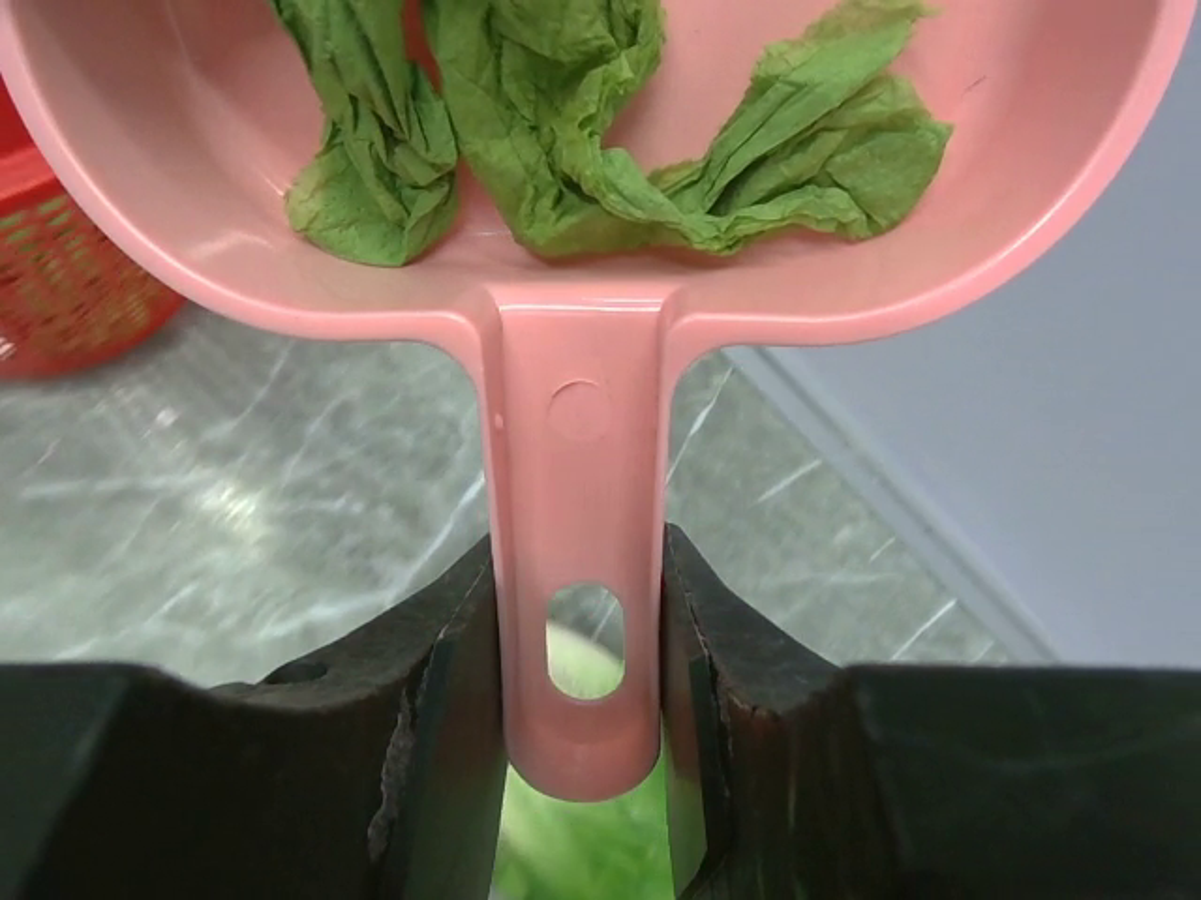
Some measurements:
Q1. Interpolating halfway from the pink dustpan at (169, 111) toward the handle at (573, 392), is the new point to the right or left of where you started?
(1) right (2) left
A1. (1) right

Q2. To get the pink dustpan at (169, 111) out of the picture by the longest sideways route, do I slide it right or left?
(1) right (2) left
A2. (1) right

